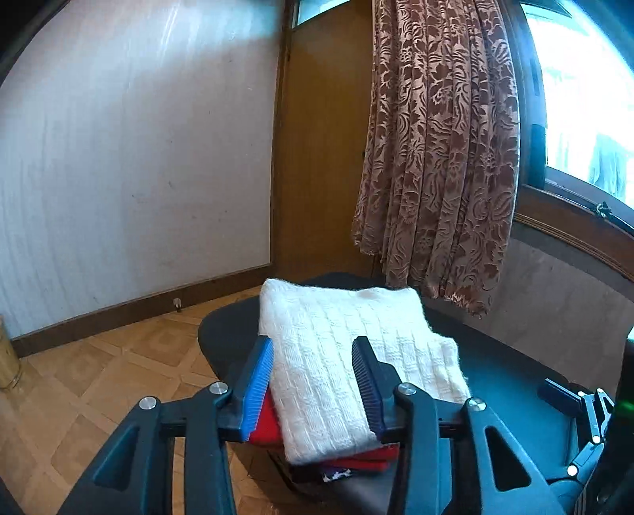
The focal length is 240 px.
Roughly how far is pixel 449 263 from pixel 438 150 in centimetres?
26.3

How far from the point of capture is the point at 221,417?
6.4 cm

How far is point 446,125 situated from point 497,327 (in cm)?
59.6

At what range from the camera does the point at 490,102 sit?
31.8cm

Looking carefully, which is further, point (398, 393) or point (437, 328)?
point (437, 328)

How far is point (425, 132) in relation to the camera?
0.430 meters

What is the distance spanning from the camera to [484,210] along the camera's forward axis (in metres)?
0.420

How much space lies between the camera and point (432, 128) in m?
0.417

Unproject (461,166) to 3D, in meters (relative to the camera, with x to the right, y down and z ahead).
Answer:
(0.313, -0.223, 0.413)

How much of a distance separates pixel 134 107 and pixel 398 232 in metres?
1.047

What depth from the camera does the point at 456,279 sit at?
0.515 metres

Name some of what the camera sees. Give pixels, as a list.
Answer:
- sweater [341, 357]

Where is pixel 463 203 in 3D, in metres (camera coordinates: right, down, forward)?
(0.327, -0.151, 0.445)

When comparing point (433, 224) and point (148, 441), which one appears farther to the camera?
point (433, 224)

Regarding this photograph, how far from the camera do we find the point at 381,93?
46.3 cm

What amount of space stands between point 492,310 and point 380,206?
46.8 cm

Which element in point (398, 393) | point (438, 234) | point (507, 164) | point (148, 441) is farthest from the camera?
point (438, 234)

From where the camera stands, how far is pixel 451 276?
52.0cm
